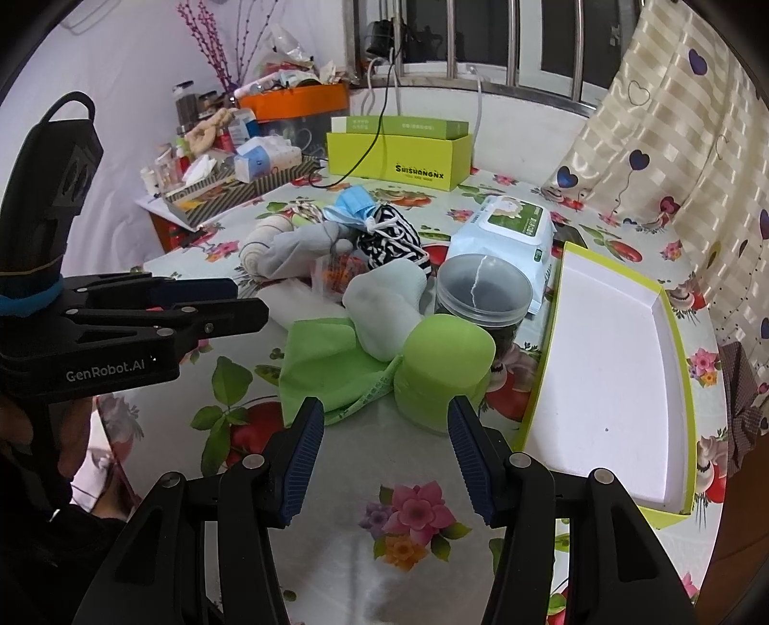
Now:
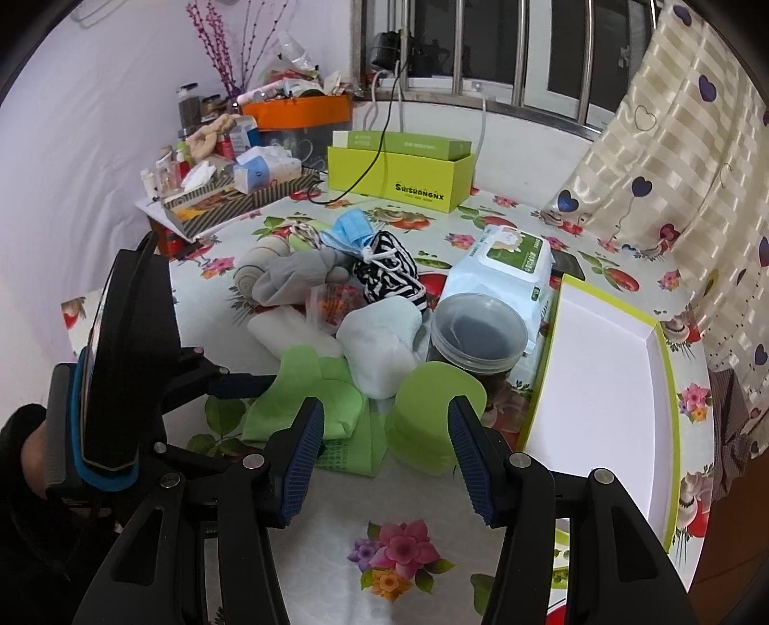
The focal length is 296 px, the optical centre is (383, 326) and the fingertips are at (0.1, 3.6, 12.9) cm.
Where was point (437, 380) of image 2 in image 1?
[445, 332]
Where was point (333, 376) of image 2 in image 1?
[340, 343]
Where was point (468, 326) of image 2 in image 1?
[473, 283]
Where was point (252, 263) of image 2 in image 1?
[256, 240]
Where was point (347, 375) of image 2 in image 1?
[354, 338]
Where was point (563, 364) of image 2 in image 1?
[569, 329]
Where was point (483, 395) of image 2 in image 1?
[491, 349]
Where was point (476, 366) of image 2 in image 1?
[482, 318]
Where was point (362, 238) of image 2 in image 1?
[364, 209]
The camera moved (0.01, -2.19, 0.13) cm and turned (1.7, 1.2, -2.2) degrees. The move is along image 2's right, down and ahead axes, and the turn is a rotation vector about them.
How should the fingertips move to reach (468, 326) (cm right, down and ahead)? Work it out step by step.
Match in image 1: (473, 283)
Lens distortion: small
Corrected for the turn = (473, 283) rotated by (-1.7, -1.2, 2.2) degrees = (467, 295)
Shift in y = 295 − 326 = -31 px
Pixels from centre = 295 − 326 = -31 px
Depth = (focal length × move down − pixels from centre × move ahead) / shift = (296 × (-2.19) − (-31) × 0.13) / (-31) = (-648.24 − (-4.03)) / (-31) = -644.21 / (-31) = 20.8 cm
Right of the camera = (x − centre x) × depth / focal length = (468 − 383) × 20.8 / 296 = 6.0 cm
Down from the camera = (y − centre y) × depth / focal length = (326 − 326) × 20.8 / 296 = 0.0 cm
From the fingertips = (right, down, depth) − fingertips = (6.0, 0.0, 20.8) − (0.1, 3.6, 12.9) = (5.9, -3.6, 7.9) cm
Would closing now pinch that exact spot? no
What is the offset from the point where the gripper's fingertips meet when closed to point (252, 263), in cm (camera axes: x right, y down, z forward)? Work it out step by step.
Match in image 1: (256, 240)
Lens distortion: too large to triangulate
Depth ≈ 28.1 cm
Right of the camera ≈ -13.6 cm
Down from the camera ≈ -6.6 cm
From the fingertips = (right, down, depth) − fingertips = (-13.6, -6.6, 28.1) − (0.1, 3.6, 12.9) = (-13.7, -10.2, 15.2) cm
Would closing now pinch that exact spot? no
